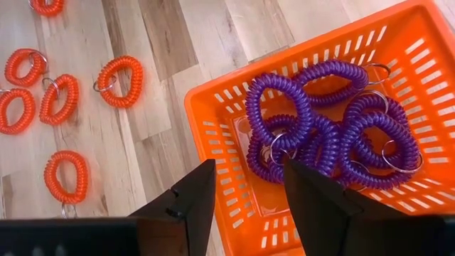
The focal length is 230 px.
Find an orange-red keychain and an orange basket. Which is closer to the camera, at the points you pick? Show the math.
Orange-red keychain: pixel (125, 61), depth ≈ 23.5 cm
Orange basket: pixel (402, 38), depth ≈ 14.4 cm
Compare the depths: 14.4 < 23.5
Closer: orange basket
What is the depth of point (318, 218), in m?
0.073
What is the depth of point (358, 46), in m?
0.151
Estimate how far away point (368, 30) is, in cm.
13.7
